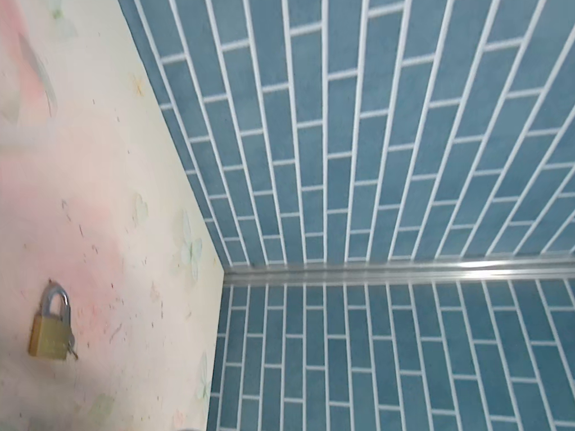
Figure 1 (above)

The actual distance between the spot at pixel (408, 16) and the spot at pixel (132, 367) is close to 47.1 centimetres.
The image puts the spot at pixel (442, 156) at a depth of 64.9 centimetres.
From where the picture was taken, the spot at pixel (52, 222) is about 26.8 centimetres away.
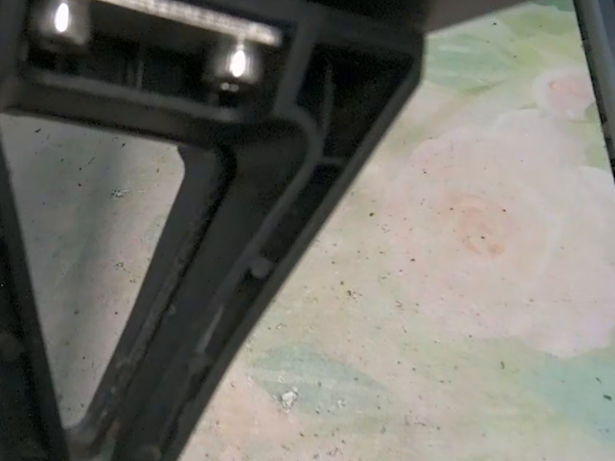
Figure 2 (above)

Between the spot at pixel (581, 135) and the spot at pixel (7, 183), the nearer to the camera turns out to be the spot at pixel (7, 183).
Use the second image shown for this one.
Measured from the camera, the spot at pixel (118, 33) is 6.0 centimetres away.
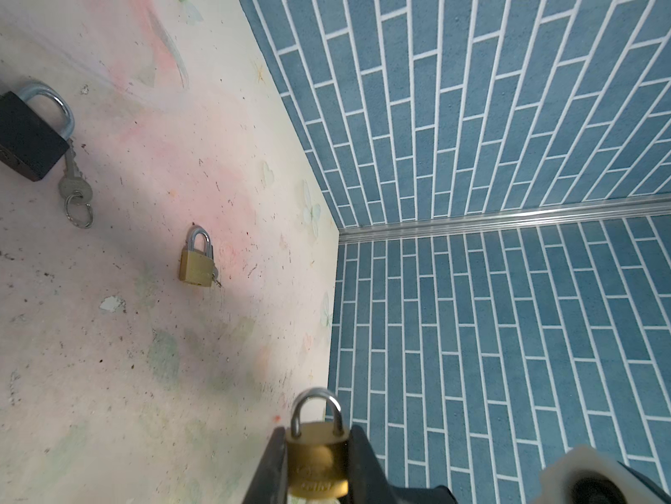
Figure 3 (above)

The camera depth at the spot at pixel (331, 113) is 55.7 centimetres.
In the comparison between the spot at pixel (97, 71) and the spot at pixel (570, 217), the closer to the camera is the spot at pixel (97, 71).
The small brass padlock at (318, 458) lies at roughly 7.4 centimetres from the camera.
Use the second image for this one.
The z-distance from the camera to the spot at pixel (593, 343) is 24.7 centimetres.
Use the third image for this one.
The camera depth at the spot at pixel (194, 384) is 25.5 centimetres.
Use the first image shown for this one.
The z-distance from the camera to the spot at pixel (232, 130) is 59.4 centimetres.
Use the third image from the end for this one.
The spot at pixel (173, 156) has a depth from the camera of 55.1 centimetres.
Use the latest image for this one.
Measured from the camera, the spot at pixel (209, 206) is 29.9 centimetres away.
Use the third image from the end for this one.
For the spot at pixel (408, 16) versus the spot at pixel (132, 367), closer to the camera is the spot at pixel (132, 367).
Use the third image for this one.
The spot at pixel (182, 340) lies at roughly 24.7 centimetres from the camera.
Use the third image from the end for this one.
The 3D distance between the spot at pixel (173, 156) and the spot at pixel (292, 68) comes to 19.1 centimetres.
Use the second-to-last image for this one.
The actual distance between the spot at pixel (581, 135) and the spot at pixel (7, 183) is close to 26.6 centimetres.
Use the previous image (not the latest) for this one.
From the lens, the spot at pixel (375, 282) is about 25.3 centimetres away.
